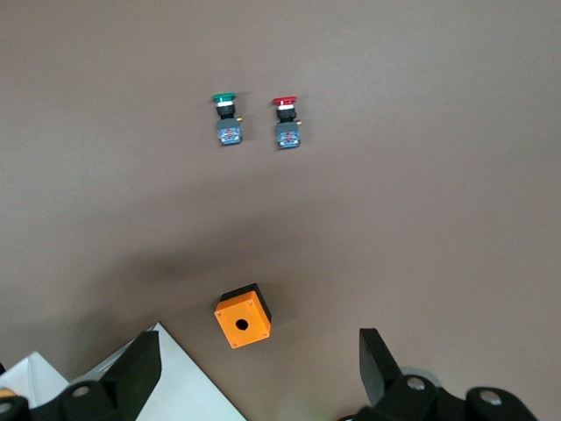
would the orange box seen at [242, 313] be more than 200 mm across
Nope
